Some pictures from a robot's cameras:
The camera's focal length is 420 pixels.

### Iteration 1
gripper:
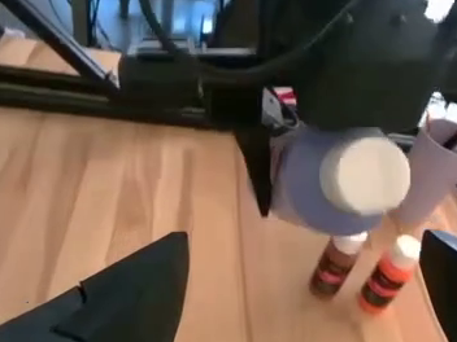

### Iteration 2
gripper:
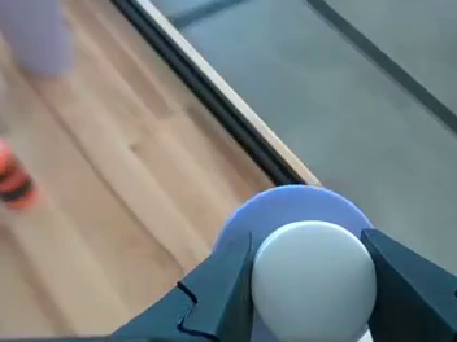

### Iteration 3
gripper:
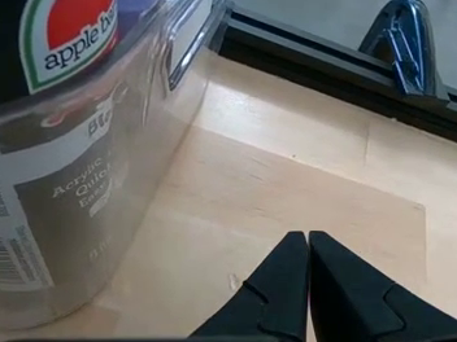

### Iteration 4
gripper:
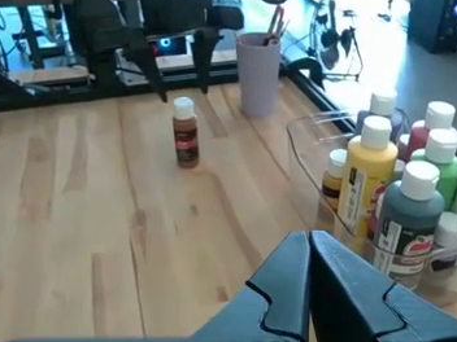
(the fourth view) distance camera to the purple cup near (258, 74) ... 70.3 cm
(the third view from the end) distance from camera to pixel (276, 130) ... 150.0 cm
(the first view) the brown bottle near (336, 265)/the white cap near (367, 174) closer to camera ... the white cap
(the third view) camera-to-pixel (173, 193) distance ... 17.2 cm
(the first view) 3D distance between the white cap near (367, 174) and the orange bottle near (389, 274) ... 28.5 cm
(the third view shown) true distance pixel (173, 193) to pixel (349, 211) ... 7.6 cm
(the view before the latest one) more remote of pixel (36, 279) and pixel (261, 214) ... pixel (261, 214)
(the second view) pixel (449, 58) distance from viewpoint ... 171.6 cm
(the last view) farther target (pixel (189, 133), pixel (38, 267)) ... pixel (189, 133)
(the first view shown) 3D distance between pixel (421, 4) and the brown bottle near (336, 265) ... 29.9 cm
